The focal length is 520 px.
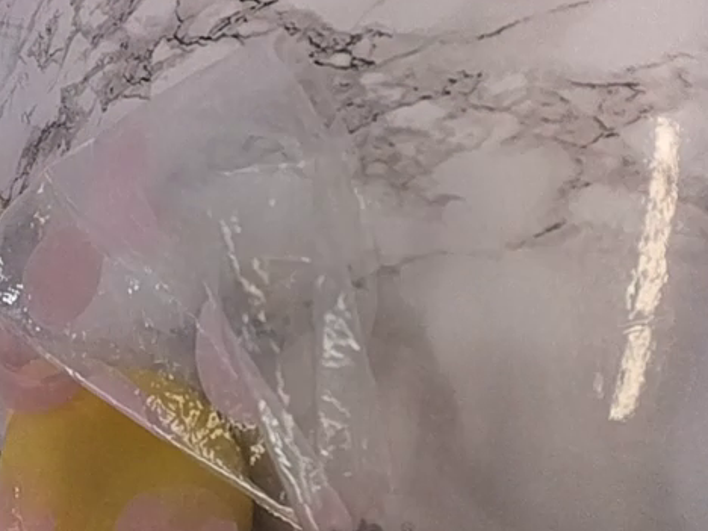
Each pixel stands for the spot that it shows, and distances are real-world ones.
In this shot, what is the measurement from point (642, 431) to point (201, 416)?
98 millimetres

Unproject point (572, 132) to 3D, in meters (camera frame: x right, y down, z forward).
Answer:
(0.042, -0.026, 0.093)

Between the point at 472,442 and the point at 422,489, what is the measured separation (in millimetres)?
18

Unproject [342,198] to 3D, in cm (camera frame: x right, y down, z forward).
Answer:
(-0.3, -1.6, 12.7)

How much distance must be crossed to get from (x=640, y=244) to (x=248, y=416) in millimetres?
94

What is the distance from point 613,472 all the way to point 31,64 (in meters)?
0.404

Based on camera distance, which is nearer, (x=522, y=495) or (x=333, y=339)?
(x=522, y=495)

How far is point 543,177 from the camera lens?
97mm

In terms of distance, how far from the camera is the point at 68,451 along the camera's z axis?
10.6cm

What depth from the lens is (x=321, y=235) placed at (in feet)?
0.424

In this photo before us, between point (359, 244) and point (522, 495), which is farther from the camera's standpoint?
point (359, 244)

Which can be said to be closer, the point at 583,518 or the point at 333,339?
the point at 583,518

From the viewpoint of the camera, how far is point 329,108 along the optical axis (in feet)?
0.430

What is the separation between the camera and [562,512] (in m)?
0.091

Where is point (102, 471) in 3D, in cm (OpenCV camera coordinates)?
(-5.9, 4.8, 10.5)

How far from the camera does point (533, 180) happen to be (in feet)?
0.322

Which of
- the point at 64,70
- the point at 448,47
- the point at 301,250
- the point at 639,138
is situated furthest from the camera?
the point at 64,70

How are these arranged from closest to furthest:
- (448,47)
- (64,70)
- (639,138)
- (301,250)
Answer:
(639,138) → (448,47) → (301,250) → (64,70)

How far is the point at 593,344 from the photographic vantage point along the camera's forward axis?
3.54 inches

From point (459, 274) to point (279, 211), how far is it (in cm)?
5.3

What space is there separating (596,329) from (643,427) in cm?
2.1

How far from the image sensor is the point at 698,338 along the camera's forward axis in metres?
0.078

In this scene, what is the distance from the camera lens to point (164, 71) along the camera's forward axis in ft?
0.600
